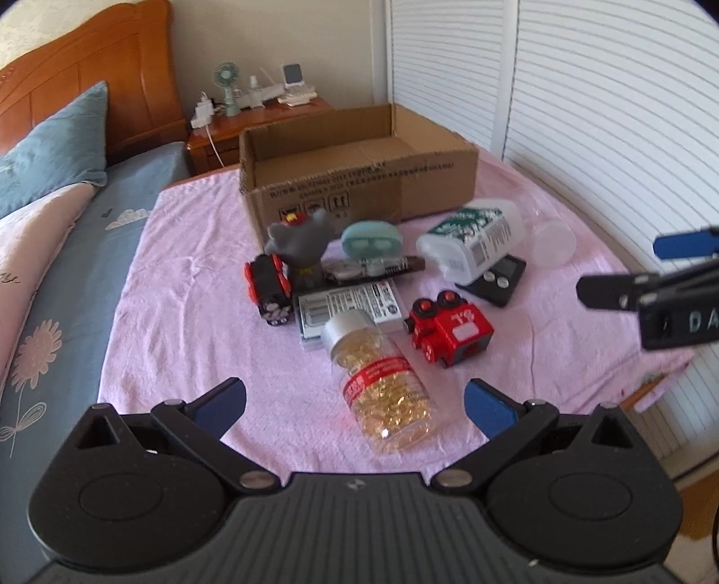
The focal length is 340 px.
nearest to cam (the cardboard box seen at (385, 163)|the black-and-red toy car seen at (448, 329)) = black-and-red toy car
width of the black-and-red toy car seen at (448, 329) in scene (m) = 0.055
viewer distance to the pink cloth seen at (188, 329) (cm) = 27.3
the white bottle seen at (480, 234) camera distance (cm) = 24.8
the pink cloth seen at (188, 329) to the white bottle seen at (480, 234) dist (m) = 0.261
